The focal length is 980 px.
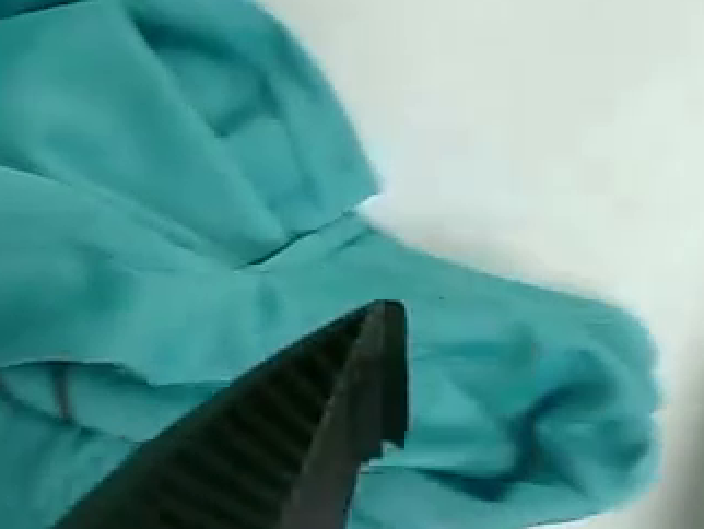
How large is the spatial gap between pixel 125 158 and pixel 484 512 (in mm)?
138

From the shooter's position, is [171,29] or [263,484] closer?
[263,484]

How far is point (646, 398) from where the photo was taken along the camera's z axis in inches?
10.05

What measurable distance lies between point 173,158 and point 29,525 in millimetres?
104

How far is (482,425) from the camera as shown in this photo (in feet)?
0.896

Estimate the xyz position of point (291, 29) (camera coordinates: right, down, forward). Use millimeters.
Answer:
(-19, -75, 312)

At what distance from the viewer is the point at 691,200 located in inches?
12.07

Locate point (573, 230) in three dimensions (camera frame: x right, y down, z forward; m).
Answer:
(0.069, -0.010, 0.304)

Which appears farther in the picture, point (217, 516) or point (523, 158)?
point (523, 158)

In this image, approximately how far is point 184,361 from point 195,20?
10.5 centimetres

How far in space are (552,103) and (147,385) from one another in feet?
0.491

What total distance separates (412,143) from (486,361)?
0.256 feet

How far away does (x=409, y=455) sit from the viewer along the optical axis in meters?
0.268

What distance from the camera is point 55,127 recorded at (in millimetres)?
280

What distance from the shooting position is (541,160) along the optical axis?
30.7 cm

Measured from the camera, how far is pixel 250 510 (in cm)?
9.8

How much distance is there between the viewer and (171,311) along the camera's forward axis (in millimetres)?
254

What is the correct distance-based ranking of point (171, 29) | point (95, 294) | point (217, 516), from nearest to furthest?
point (217, 516), point (95, 294), point (171, 29)

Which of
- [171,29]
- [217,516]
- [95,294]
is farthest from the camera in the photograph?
[171,29]

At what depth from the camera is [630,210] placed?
305 millimetres

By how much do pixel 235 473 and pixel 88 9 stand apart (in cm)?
21.6

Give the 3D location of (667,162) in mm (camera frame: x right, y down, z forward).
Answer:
(102, -33, 308)

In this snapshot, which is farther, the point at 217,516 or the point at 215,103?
the point at 215,103
